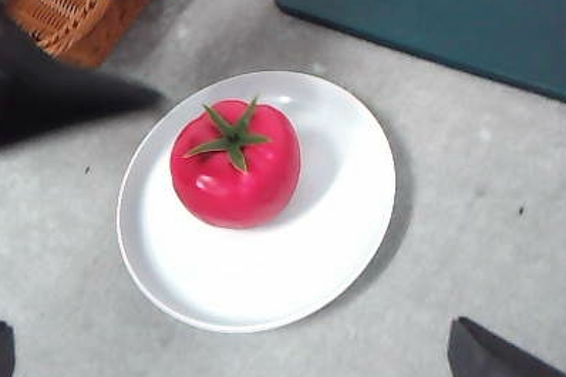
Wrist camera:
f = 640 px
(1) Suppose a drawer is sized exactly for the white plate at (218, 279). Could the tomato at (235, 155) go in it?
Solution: yes
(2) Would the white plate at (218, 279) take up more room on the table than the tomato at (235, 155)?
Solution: yes
